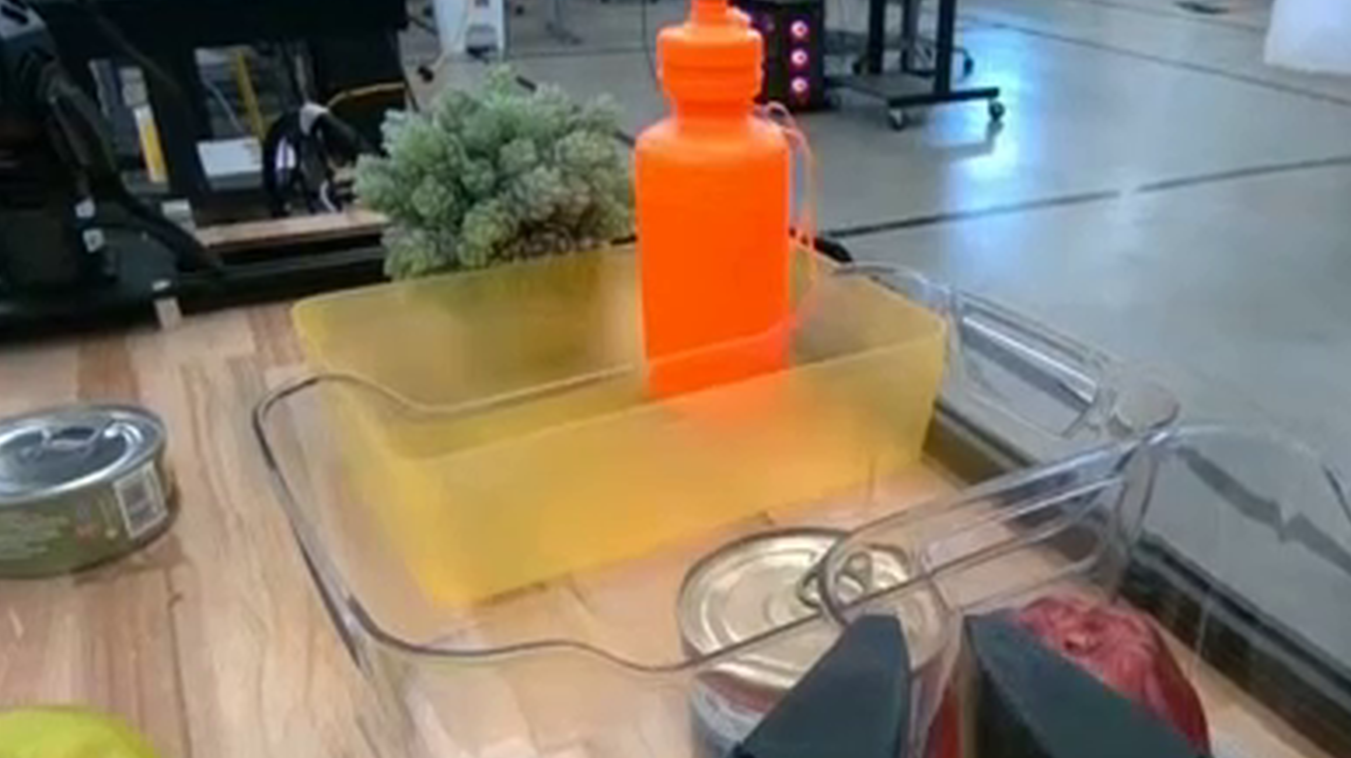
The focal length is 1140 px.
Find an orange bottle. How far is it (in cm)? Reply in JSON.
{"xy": [710, 151], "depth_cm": 50.7}
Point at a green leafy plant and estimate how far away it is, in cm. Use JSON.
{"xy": [493, 183], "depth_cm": 55.7}
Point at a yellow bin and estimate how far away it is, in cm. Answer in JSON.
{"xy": [532, 473], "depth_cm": 41.8}
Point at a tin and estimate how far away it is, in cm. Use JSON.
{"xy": [748, 602], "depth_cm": 36.1}
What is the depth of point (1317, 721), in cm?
37.6
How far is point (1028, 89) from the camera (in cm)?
552.4
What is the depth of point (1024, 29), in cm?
647.8
